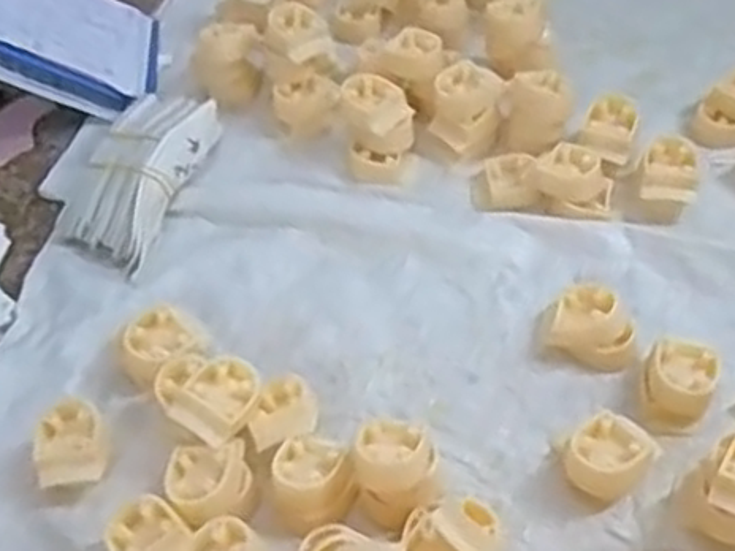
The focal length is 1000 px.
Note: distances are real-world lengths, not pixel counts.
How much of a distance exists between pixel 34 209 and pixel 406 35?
1.240 ft

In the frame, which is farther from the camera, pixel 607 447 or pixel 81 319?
pixel 81 319

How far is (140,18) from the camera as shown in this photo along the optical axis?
3.532 ft

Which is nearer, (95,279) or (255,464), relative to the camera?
(255,464)

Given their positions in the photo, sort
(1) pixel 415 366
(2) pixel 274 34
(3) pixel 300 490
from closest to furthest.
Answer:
(3) pixel 300 490 → (1) pixel 415 366 → (2) pixel 274 34

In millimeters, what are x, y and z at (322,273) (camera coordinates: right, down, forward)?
(-38, -2, 839)

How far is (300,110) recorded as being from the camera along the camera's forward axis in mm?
957

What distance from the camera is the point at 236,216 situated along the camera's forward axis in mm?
893

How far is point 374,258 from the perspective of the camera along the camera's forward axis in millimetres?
843

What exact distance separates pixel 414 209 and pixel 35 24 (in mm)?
411

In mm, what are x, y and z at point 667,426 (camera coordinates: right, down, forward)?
(217, 109, 712)

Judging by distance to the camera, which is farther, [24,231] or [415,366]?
[24,231]

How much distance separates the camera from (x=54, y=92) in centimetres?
96.6

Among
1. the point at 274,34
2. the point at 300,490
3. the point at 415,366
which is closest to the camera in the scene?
the point at 300,490

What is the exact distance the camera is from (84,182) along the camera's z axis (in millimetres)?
888

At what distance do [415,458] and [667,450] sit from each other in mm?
188

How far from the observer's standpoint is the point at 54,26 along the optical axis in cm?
97.8

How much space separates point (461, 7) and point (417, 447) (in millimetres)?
521

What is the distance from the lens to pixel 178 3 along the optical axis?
1149 mm

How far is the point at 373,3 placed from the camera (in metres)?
1.063

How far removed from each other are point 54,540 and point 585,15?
0.734 m

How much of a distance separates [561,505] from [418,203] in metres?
0.313

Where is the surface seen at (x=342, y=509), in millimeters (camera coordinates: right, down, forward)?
(-17, 161, 692)
